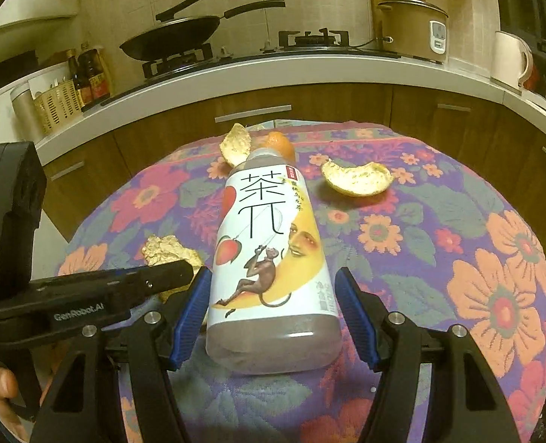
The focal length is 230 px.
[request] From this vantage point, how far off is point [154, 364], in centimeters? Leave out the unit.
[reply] 5.3
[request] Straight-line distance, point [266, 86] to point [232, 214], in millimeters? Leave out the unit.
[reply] 324
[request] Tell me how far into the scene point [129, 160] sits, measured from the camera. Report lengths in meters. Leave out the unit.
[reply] 0.423
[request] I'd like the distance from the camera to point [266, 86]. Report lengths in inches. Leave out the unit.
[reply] 14.1
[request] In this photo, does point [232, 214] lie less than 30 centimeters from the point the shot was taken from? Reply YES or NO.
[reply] YES
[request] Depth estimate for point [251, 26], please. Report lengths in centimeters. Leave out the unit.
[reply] 67.1
